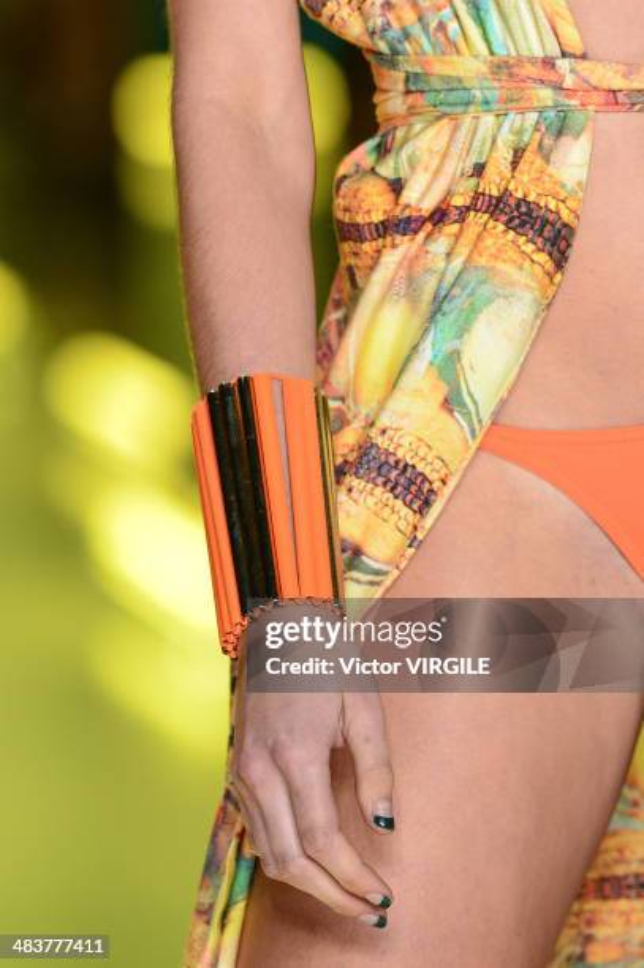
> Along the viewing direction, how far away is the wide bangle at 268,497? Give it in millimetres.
It's about 1344 millimetres away.
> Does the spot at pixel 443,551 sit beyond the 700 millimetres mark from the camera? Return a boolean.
true
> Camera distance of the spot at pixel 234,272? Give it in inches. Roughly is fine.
The spot at pixel 234,272 sits about 56 inches away.
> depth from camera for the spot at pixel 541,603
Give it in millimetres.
Depth: 1362 millimetres.
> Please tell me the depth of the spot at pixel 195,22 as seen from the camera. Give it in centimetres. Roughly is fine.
147 centimetres or so.
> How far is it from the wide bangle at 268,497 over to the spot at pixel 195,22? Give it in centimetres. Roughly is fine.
The distance is about 31 centimetres.
